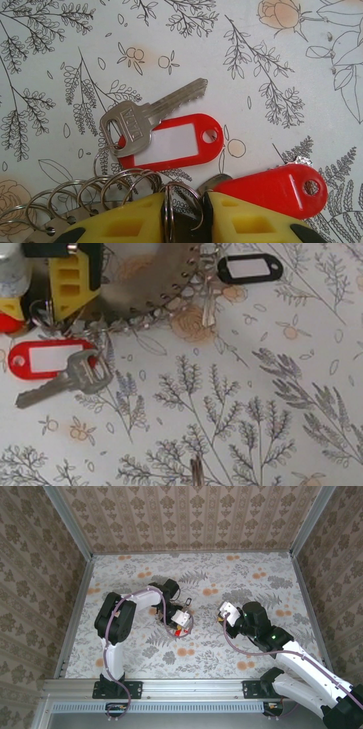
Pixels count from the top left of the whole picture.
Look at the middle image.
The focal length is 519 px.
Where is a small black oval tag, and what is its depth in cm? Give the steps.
Location: (248, 269)
Opposite edges: (217, 269), (282, 269)
Span in pixels = 282 - 217 = 65 px
True span ≈ 4.7 cm
Distance from the camera = focal length × true span / span in pixels = 519 × 4.7 / 65 = 37.5 cm
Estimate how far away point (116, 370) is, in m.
0.299
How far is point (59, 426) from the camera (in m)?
0.277
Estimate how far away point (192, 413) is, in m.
0.295
